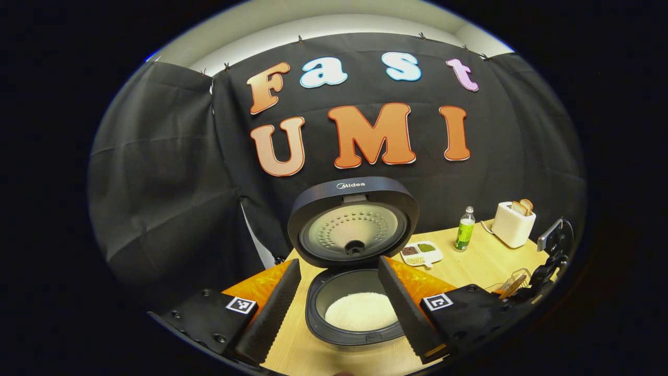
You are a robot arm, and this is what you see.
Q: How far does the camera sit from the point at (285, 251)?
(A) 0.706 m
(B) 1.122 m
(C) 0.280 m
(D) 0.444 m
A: B
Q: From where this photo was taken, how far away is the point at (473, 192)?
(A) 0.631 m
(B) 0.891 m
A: A
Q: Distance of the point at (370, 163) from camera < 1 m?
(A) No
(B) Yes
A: B
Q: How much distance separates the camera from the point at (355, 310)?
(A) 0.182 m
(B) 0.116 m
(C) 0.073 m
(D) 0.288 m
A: D
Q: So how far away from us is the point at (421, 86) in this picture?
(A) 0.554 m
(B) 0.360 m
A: A
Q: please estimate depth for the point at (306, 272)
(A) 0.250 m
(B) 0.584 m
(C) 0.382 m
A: B
